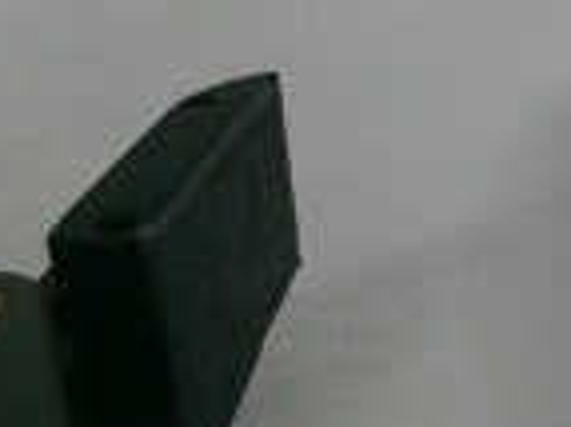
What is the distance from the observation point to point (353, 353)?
0.130 meters

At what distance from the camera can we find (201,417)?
0.086 meters

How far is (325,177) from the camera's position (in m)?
0.143

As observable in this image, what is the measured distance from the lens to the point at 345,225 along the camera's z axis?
140 millimetres

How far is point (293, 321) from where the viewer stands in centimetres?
13.2

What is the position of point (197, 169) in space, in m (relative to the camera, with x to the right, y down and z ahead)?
(-0.008, -0.004, 0.086)

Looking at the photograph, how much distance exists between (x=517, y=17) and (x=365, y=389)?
80mm

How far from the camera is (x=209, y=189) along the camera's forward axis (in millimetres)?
87

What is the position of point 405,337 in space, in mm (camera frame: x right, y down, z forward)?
(18, 19, 132)

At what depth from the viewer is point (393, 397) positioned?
0.419 feet

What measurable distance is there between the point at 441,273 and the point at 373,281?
11mm

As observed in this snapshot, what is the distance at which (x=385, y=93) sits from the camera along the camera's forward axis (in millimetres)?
152

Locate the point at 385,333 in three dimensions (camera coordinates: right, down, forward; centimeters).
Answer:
(1.5, 1.8, 13.2)

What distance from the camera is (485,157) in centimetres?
14.8

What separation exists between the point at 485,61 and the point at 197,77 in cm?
5.1
